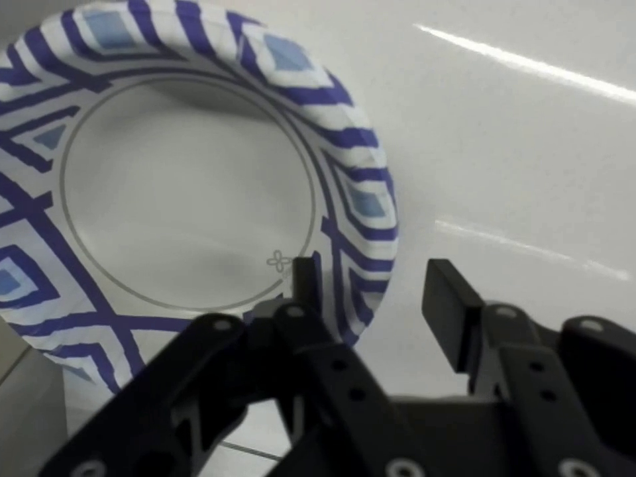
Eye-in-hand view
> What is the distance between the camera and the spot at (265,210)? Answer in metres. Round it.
Approx. 0.19 metres
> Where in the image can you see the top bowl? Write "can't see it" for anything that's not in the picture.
(183,191)
